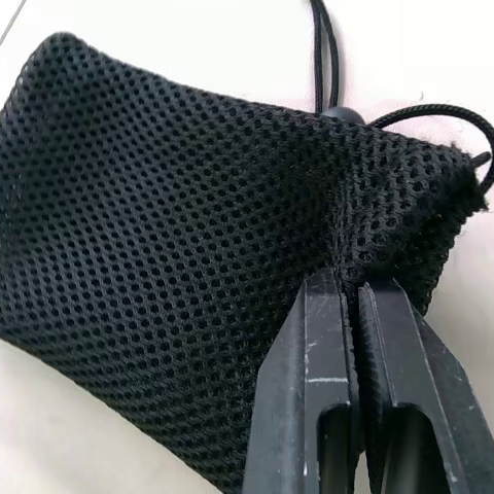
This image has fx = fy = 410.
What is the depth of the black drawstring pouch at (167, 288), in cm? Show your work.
True size: about 8.6 cm
Endpoints: (104, 401), (271, 105)
Apparent size = sqrt((271 - 104)^2 + (401 - 105)^2) = 340 px
Distance = focal length * true size / apparent size = 410 * 8.6 / 340 = 10.4 cm
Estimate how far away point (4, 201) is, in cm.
11.7
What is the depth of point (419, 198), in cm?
7.6
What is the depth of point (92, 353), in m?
0.103
